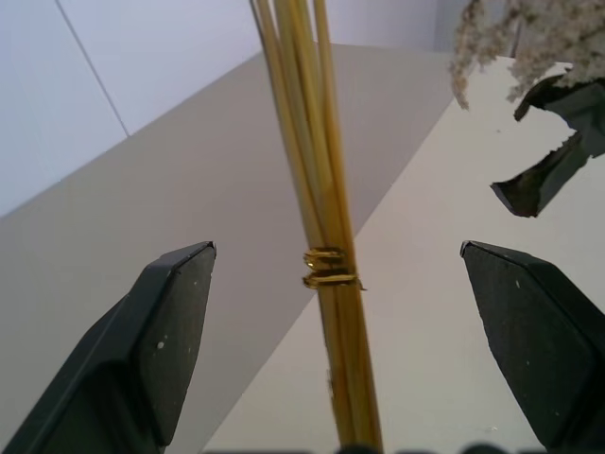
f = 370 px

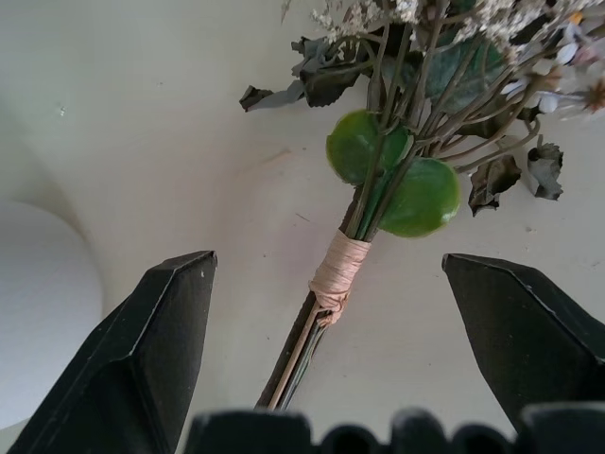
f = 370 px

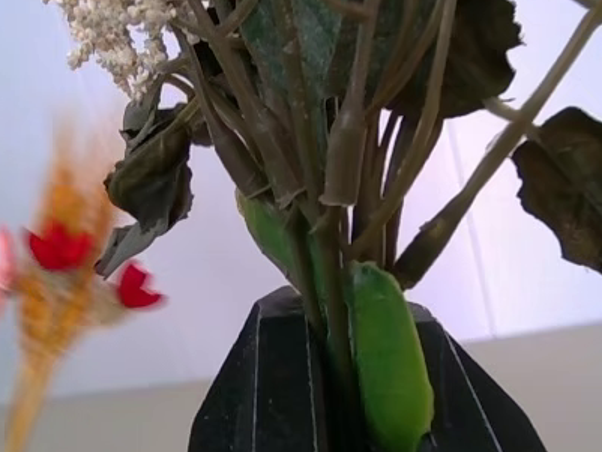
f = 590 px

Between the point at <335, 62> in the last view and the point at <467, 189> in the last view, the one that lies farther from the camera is the point at <467, 189> in the last view.
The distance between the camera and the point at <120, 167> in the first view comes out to 495 mm.
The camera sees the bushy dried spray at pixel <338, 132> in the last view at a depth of 76 mm.
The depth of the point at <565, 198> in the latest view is 112 mm.
